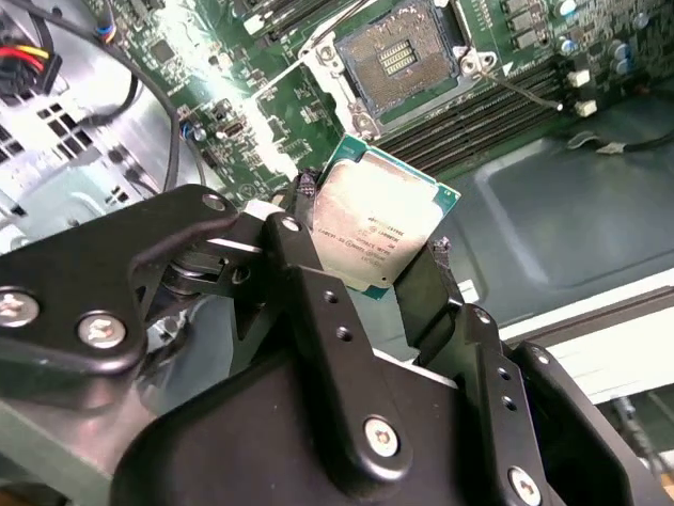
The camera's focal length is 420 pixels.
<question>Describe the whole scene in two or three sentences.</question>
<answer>A black gripper holds a computer processor between its jaws inside an open metal computer case. Behind it is a green circuit board with a processor socket and rows of long dark slots. Some cables run along the upper left, including red and yellow wires.</answer>
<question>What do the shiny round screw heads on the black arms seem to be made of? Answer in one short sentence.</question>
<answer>They seem to be made of metal.</answer>
<question>Tell which is farther away: the point at (416, 400) or the cpu at pixel (379, 224).</question>
<answer>the cpu at pixel (379, 224)</answer>
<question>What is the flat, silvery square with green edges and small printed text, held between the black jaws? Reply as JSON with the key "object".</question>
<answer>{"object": "CPU"}</answer>
